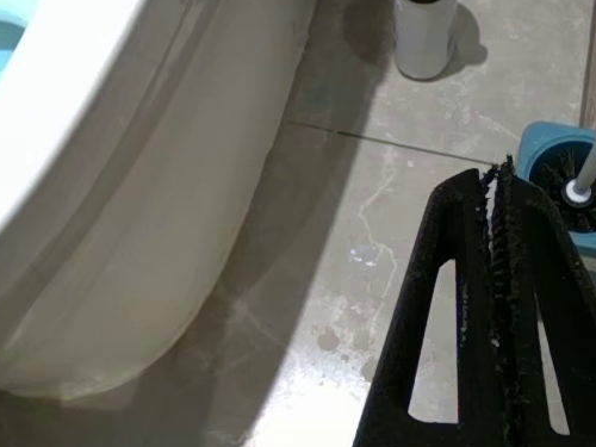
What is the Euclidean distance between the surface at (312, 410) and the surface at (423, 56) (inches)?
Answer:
Just about 14.1 in.
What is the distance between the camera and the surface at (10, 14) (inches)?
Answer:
It's roughly 22.9 in from the lens.
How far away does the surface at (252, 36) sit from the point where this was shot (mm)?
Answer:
It's roughly 678 mm from the lens.
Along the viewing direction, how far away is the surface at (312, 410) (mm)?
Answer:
Depth: 681 mm.
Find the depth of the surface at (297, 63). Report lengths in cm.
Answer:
Approximately 80.6 cm.
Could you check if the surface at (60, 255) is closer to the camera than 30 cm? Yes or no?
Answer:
no
